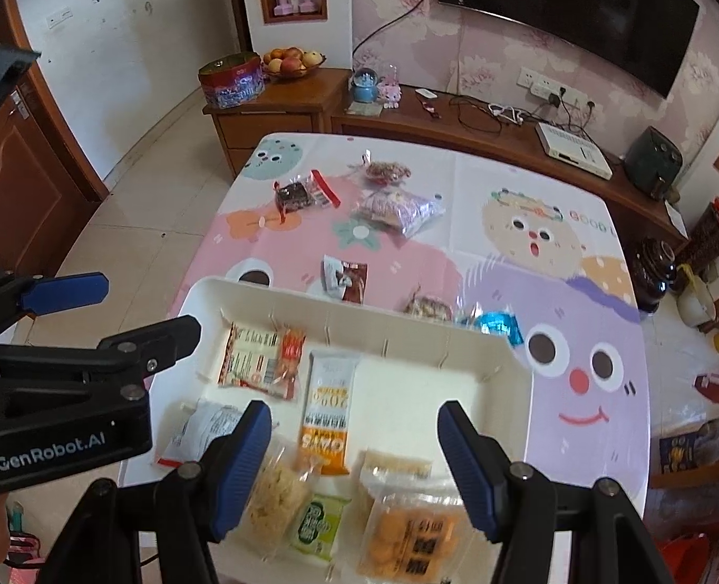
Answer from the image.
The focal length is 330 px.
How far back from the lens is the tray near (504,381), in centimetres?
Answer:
27.4 cm
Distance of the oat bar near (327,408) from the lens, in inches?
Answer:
11.3 in
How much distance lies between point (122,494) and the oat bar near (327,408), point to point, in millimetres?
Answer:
240 mm
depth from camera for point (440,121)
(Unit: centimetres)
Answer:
111.0 cm
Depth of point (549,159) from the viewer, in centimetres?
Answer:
103.0 cm
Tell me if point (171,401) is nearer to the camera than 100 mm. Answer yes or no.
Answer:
no
